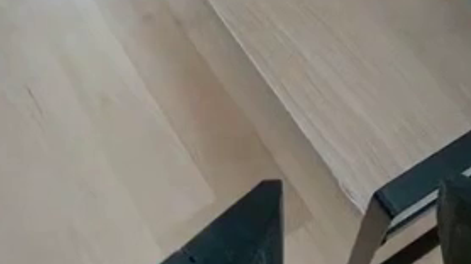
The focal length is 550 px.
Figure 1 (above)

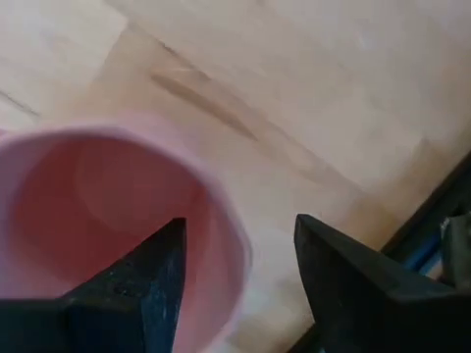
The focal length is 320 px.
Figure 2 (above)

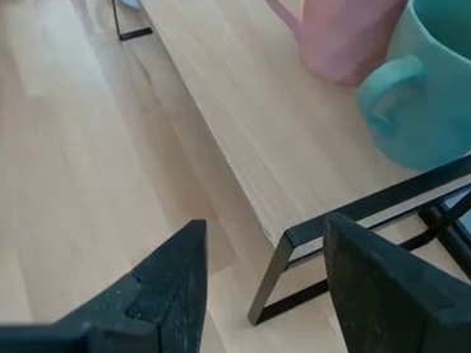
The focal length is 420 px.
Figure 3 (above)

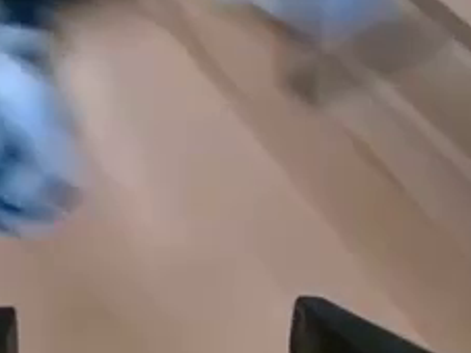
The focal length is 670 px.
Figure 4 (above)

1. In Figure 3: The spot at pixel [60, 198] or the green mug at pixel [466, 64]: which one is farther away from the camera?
The spot at pixel [60, 198]
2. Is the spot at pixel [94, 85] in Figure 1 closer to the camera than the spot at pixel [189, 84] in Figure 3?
No
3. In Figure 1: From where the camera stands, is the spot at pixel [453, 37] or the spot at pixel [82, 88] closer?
The spot at pixel [453, 37]
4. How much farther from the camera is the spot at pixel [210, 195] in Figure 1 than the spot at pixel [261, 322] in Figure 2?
158 mm
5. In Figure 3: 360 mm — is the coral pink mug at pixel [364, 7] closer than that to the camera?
Yes
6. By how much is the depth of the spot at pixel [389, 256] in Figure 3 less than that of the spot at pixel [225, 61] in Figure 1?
345 mm
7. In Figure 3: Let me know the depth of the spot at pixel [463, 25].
258 mm
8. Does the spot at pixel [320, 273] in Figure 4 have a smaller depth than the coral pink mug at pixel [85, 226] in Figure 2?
No
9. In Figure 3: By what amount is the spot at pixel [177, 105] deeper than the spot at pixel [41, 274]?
124 mm
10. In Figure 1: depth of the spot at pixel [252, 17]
259 mm
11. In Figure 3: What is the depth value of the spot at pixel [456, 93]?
219 mm
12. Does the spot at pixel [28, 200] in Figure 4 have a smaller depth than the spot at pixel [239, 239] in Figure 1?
No
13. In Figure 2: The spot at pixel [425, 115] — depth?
188 mm
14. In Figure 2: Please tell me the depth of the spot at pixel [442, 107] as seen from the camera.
188 mm
